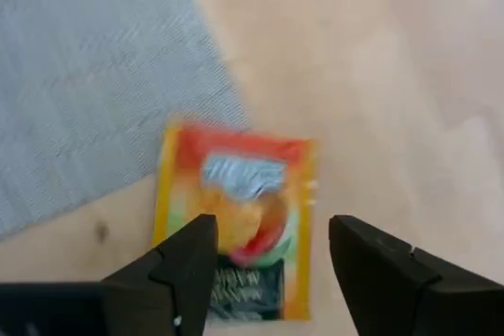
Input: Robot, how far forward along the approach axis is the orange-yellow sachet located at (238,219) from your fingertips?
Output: 0.4 inches
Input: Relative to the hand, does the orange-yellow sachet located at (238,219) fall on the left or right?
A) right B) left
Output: B
